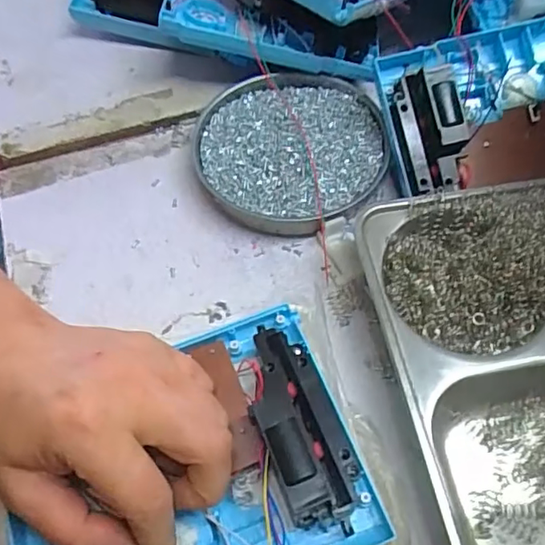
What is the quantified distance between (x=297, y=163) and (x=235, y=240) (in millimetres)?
72

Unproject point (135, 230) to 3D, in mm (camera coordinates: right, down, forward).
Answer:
(-94, -29, 397)

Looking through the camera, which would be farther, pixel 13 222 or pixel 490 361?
pixel 13 222

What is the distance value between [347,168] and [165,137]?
0.142 m

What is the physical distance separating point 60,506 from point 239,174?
24.3 cm

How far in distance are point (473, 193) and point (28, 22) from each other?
1.304ft

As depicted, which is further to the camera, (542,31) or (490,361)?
(542,31)

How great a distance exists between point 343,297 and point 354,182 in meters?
0.082

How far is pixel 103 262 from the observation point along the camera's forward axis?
0.387m

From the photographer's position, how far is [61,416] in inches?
8.85

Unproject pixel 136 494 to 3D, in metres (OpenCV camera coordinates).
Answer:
(-0.054, 0.089, 0.227)

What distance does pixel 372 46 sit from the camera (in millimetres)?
431

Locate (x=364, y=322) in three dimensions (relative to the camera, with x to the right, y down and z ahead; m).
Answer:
(0.058, 0.031, 0.353)

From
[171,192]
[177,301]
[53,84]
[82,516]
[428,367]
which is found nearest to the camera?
[82,516]

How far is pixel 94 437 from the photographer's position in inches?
8.82

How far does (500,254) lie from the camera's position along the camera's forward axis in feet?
1.039

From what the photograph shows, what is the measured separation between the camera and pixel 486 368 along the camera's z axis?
0.298 meters

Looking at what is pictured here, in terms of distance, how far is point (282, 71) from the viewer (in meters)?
0.430

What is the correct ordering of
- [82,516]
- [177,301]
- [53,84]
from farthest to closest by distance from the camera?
1. [53,84]
2. [177,301]
3. [82,516]

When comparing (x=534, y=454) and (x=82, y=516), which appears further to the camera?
(x=534, y=454)

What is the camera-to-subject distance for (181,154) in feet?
1.407

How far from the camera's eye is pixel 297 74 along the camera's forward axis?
429mm

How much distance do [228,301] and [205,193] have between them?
3.30 inches
